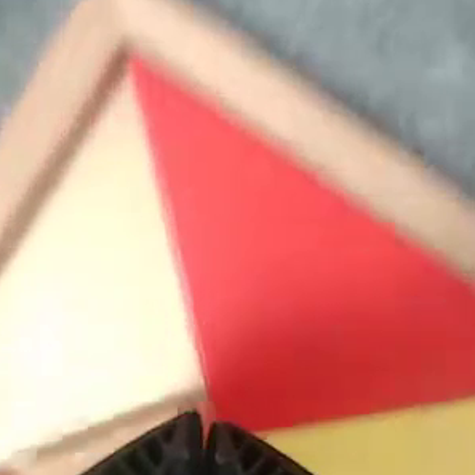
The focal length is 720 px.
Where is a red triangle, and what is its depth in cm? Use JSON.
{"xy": [325, 317], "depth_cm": 12.7}
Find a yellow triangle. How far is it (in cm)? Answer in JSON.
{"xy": [431, 472], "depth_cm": 13.3}
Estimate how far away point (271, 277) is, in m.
0.125
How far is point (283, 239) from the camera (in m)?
0.124
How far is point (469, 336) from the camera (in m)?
0.128
